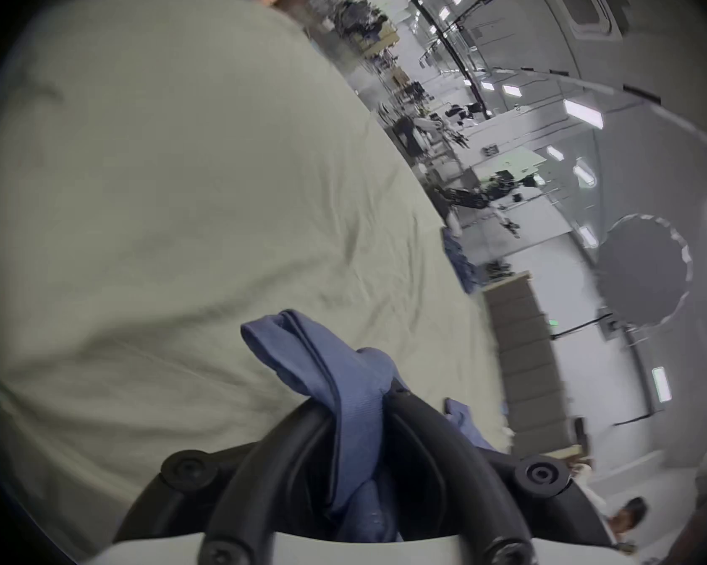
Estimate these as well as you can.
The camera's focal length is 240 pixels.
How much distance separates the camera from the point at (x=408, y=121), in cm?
334 centimeters.
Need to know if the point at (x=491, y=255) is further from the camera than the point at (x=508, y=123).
No.
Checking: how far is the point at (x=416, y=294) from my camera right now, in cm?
49 centimeters.
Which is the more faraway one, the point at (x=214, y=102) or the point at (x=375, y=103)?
The point at (x=375, y=103).
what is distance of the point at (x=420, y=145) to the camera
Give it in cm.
351 centimeters.
